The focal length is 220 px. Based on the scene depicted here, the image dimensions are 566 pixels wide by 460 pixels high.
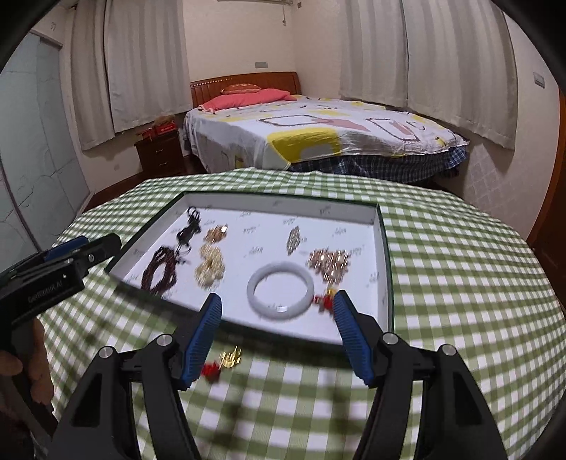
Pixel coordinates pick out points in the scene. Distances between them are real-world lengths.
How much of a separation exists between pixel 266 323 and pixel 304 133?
501 mm

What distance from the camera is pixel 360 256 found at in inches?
10.00

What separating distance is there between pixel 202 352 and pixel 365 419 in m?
0.142

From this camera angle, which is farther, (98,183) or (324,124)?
(98,183)

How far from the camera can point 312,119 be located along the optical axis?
27.10 inches

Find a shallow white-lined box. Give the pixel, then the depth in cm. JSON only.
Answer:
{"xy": [383, 247], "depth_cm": 22.4}

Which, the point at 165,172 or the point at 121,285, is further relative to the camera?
the point at 165,172

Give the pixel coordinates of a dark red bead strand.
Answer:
[159, 270]

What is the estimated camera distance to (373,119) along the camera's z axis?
2.682 feet

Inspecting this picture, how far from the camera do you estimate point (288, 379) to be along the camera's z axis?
0.504 ft

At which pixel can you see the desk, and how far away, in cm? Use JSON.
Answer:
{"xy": [459, 283], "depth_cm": 20.0}

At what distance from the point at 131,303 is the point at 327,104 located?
66.31 inches

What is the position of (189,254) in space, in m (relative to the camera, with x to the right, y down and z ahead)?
(-0.118, 0.016, 0.282)

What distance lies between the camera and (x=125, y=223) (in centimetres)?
37.5

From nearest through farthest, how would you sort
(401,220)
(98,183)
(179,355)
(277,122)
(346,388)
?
1. (179,355)
2. (346,388)
3. (401,220)
4. (277,122)
5. (98,183)

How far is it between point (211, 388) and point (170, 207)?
292 mm

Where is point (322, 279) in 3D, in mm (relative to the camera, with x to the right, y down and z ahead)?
(51, 40, 232)

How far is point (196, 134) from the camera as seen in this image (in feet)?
4.723

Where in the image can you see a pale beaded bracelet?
(211, 265)

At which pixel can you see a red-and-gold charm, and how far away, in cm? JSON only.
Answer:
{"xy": [323, 299], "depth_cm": 20.5}

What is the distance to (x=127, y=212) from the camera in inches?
16.31

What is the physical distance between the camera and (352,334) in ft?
0.276

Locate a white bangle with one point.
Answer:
(280, 289)
